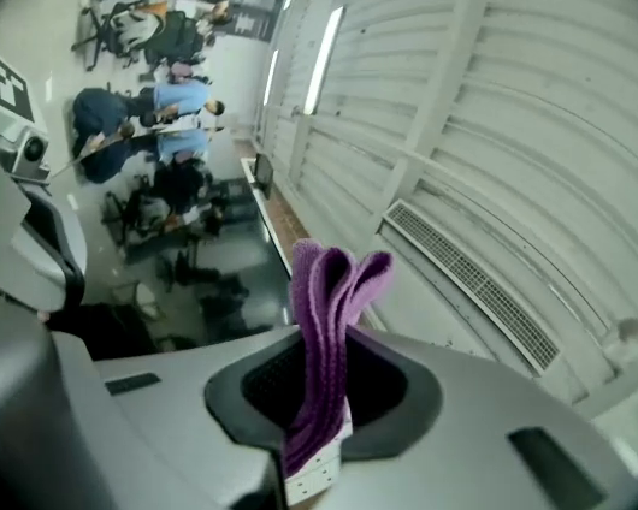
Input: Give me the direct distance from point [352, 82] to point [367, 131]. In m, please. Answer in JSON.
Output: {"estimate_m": 0.675}
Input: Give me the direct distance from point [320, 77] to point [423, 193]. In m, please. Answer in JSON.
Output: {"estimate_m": 1.439}
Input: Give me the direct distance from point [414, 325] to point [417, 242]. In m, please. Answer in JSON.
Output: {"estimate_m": 0.491}
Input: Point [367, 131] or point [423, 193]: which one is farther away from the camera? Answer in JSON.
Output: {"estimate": "point [367, 131]"}
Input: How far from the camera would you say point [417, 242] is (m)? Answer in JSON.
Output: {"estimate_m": 0.921}
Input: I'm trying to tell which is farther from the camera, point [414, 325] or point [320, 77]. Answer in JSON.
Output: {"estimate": "point [320, 77]"}
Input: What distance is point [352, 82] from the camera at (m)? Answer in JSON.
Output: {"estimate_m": 1.405}
